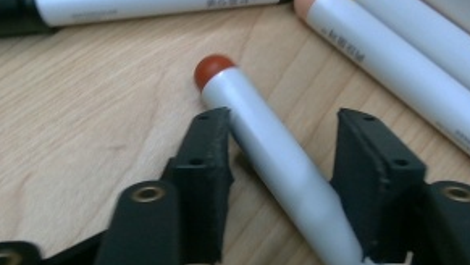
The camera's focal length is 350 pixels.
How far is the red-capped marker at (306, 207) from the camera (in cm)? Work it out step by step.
Real size ≈ 1.5 cm
Edges: (290, 219), (332, 189)
Size in the image = √((332 - 290)² + (219 - 189)²) = 52 px
Distance from the camera = focal length × real size / size in the image = 350 × 1.5 / 52 = 10.1 cm
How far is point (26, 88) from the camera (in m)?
0.12
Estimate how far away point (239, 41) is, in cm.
12.7
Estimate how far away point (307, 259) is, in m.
0.10
